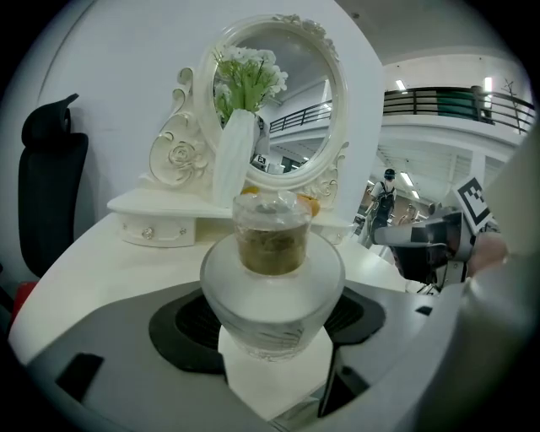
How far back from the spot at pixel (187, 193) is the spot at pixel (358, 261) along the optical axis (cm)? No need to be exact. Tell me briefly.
Roughly 7 centimeters farther from the camera.
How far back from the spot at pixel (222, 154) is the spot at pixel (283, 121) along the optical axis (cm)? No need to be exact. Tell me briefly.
Roughly 389 centimeters farther from the camera.
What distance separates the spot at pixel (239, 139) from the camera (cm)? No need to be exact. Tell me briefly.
I'd estimate 23 centimeters.
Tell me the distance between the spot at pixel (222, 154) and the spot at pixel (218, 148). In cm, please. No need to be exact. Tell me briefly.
Close to 2 centimeters.
